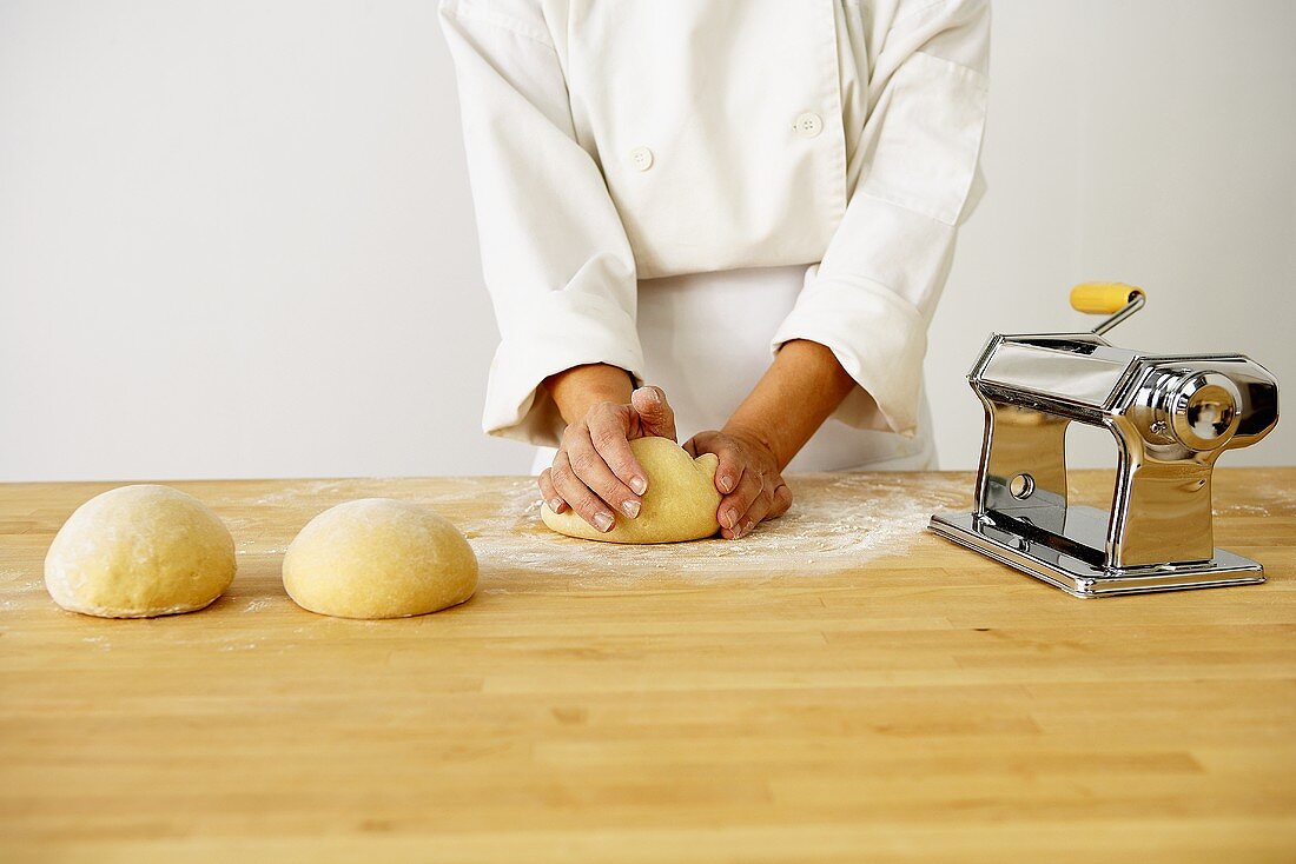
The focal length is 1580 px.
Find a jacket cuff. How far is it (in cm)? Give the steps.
Position in the image: (865, 347)
Opposite edges: (819, 280), (917, 429)
Span in the image = √((917 - 819)² + (429 - 280)²) = 178 px
True span ≈ 13.4 cm
Distance = focal length × true span / span in the image = 1580 × 13.4 / 178 = 118.9 cm
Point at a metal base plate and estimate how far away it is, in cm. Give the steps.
Position in the image: (1086, 570)
Opposite edges: (928, 526), (1262, 580)
Span in the image = √((1262 - 928)² + (580 - 526)²) = 338 px
True span ≈ 20.2 cm
Distance = focal length × true span / span in the image = 1580 × 20.2 / 338 = 94.4 cm
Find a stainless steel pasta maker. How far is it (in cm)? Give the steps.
Position in the image: (1148, 449)
Opposite edges: (932, 518), (1277, 397)
Span in the image = √((1277 - 932)² + (518 - 397)²) = 366 px
True span ≈ 21.6 cm
Distance = focal length × true span / span in the image = 1580 × 21.6 / 366 = 93.2 cm
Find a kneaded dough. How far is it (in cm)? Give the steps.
Position in the image: (378, 562)
Opposite edges: (284, 563), (476, 562)
Span in the image = √((476 - 284)² + (563 - 562)²) = 192 px
True span ≈ 10.7 cm
Distance = focal length × true span / span in the image = 1580 × 10.7 / 192 = 88.1 cm
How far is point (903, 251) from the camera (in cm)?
121.5
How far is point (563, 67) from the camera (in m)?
1.271
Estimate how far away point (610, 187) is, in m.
1.289
